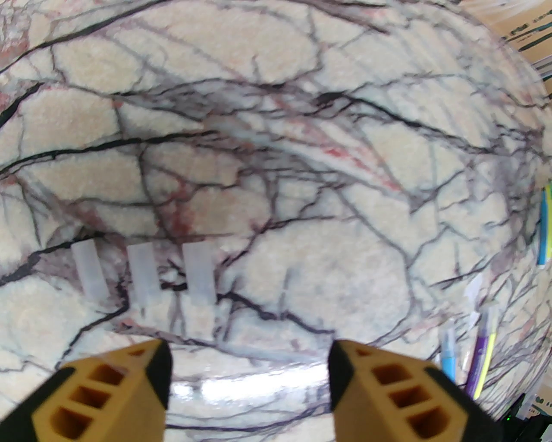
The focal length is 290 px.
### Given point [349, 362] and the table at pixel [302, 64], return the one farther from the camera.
The table at pixel [302, 64], by depth.

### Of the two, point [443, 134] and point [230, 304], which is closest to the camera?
Point [230, 304] is nearer.

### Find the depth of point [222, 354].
I'd estimate 165 millimeters.

